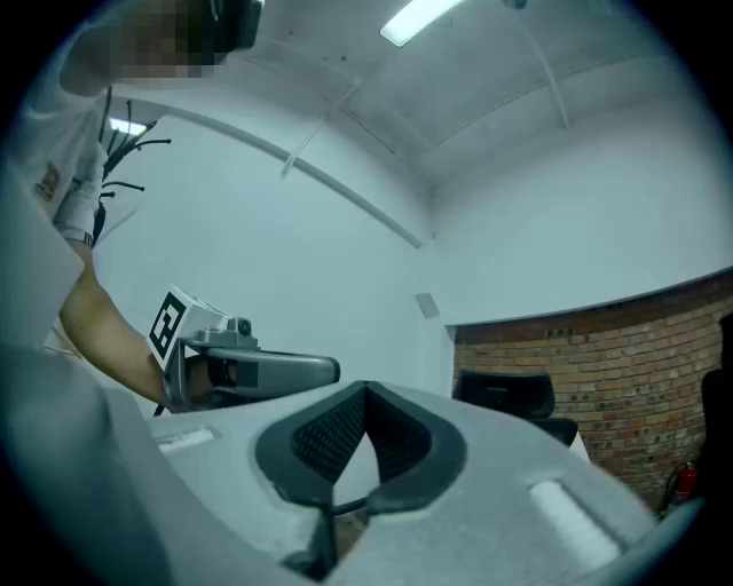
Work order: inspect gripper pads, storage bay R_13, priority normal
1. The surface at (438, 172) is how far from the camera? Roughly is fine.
1.8 m or so.
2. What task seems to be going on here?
A person seems to be operating hand-held grippers, though what they are handling can't be seen.
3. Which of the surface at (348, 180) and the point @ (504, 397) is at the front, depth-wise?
The point @ (504, 397) is the nearer one.
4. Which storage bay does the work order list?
Storage bay R_13
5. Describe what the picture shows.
A fisheye view from a gripper shows its dark textured jaws, a person at the left holding a grey device with a black-and-white marker, and a room with white walls and a curved brick section.
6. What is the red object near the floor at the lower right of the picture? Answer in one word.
Extinguisher
